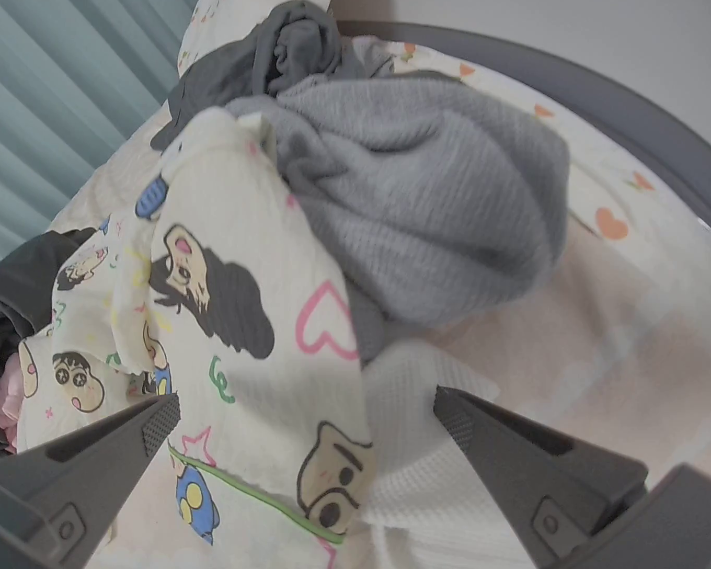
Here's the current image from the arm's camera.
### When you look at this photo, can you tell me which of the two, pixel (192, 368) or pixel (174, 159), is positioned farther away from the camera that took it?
Pixel (192, 368) is deeper.

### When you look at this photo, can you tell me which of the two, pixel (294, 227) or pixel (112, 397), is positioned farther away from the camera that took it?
Pixel (112, 397) is deeper.

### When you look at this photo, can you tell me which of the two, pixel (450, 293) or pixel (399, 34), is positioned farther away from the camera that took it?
Pixel (399, 34) is deeper.

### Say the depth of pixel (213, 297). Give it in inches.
About 3.5 inches from the camera.

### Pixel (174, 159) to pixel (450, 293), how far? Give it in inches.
~4.5 inches

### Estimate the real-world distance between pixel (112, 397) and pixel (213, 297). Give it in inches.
Best guess: 5.7 inches.

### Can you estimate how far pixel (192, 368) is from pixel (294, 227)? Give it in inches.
About 3.3 inches, straight-line.

